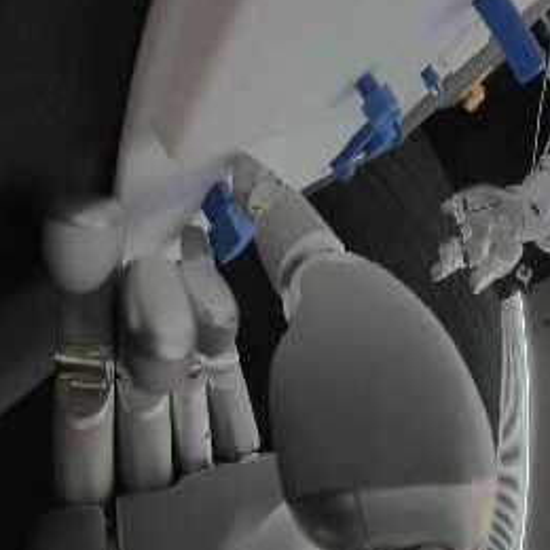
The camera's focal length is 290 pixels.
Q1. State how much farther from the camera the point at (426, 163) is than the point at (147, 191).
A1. Approx. 187.2cm.

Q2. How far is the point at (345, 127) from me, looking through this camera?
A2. Approx. 19.8cm.

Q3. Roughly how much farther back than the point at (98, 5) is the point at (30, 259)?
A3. Approx. 3.5cm.

